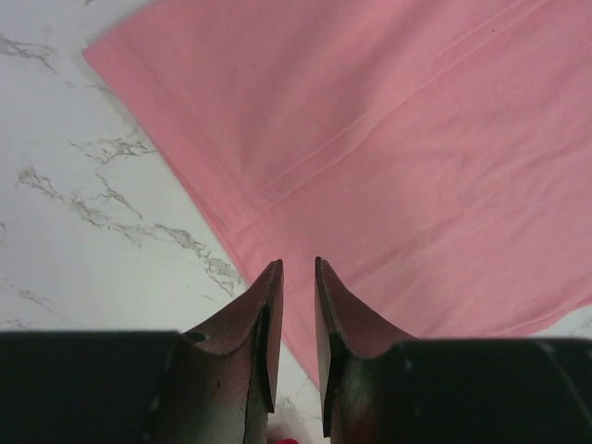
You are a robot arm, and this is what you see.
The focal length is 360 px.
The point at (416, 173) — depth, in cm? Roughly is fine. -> 23 cm.
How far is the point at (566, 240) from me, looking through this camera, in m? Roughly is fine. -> 0.26 m.
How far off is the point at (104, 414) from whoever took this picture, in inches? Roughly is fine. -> 1 in.
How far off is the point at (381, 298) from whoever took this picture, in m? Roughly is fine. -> 0.27 m.
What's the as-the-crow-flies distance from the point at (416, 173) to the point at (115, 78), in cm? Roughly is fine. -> 19 cm.
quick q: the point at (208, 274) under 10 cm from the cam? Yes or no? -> No.
